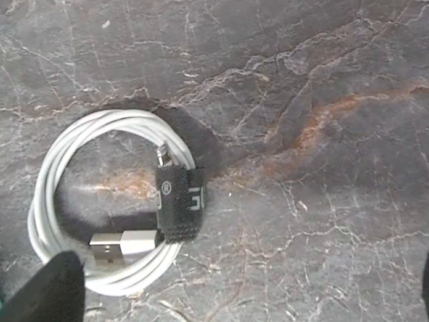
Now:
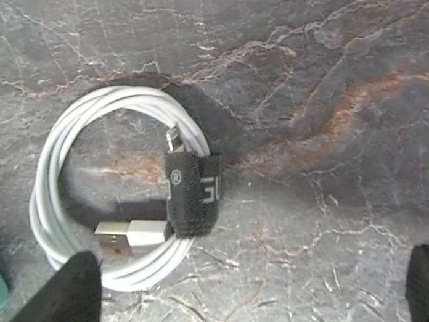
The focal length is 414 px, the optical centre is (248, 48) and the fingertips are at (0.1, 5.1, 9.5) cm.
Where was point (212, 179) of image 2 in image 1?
[198, 189]
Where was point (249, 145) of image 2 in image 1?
[229, 159]
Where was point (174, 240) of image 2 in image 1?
[163, 246]
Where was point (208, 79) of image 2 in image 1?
[192, 102]
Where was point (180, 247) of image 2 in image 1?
[168, 253]
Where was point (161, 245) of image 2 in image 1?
[151, 252]
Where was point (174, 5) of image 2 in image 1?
[162, 37]
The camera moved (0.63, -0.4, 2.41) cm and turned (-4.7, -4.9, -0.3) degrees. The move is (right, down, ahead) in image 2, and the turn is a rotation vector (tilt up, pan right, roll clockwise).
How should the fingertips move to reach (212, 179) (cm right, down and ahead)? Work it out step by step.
In image 1: (198, 189)
Lens distortion: small
Corrected for the turn = (198, 189) rotated by (4.7, 4.9, 0.3) degrees = (234, 151)
Shift in y = 151 − 179 = -28 px
Pixels from centre = 151 − 48 = 103 px
Depth = (focal length × move down − pixels from centre × move ahead) ÷ shift = (414 × (-0.4) − 103 × 2.41) ÷ (-28) = (-165.6 − 248.23) ÷ (-28) = -413.83 ÷ (-28) = 14.8 cm
Right of the camera ≈ -1.3 cm
Down from the camera ≈ 4.4 cm
From the fingertips = (right, down, depth) − fingertips = (-1.3, 4.4, 14.8) − (0.1, 5.1, 9.5) = (-1.4, -0.7, 5.3) cm
Between the fingers? no
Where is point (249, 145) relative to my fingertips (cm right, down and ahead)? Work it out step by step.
In image 1: (229, 159)
Lens distortion: small
Corrected for the turn = (229, 159) rotated by (4.7, 4.9, 0.3) degrees = (264, 123)
Shift in y = 123 − 145 = -22 px
Pixels from centre = 123 − 48 = 75 px
Depth = (focal length × move down − pixels from centre × move ahead) ÷ shift = (414 × (-0.4) − 75 × 2.41) ÷ (-22) = (-165.6 − 180.75) ÷ (-22) = -346.35 ÷ (-22) = 15.7 cm
Right of the camera ≈ 0.1 cm
Down from the camera ≈ 3.4 cm
From the fingertips = (right, down, depth) − fingertips = (0.1, 3.4, 15.7) − (0.1, 5.1, 9.5) = (0.0, -1.7, 6.2) cm
Between the fingers? no
